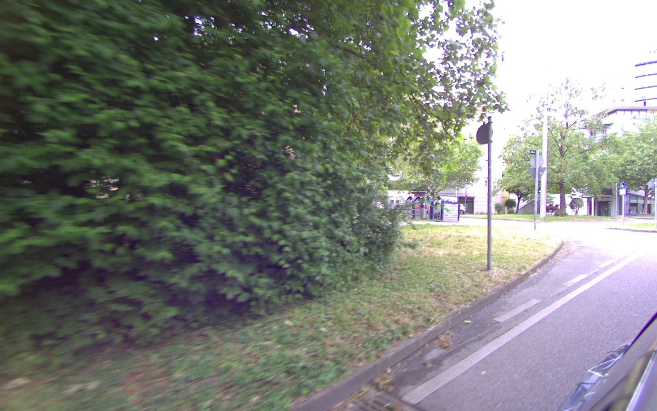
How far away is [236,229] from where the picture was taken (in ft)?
10.2

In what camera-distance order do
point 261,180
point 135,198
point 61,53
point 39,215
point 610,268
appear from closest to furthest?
point 61,53 → point 39,215 → point 135,198 → point 261,180 → point 610,268

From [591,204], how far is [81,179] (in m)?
69.5

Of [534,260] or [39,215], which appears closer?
[39,215]

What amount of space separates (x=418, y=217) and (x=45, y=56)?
2458 cm

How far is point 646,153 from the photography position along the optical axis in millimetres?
42293

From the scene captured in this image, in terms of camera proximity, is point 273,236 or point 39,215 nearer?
point 39,215

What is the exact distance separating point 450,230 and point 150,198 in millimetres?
14642

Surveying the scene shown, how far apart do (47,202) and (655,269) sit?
36.7ft

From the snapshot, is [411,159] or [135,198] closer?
[135,198]

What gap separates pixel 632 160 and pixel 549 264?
49531mm

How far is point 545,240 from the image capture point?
38.9ft

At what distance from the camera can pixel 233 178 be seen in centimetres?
351

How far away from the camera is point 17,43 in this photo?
6.48 ft

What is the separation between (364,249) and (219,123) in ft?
12.4

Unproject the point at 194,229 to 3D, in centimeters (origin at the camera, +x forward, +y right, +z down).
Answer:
(283, -112, 19)

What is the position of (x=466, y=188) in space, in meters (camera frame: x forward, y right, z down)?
(47.80, 19.28, -2.24)

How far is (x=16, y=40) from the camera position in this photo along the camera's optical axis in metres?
1.91

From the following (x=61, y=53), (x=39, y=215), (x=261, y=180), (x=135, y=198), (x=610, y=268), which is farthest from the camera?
(x=610, y=268)

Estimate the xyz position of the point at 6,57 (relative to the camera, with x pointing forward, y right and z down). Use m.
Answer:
(2.11, -2.02, -0.89)

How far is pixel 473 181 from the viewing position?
5409 cm

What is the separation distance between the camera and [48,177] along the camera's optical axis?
2736mm

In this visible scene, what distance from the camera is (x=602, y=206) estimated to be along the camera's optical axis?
55.7 meters
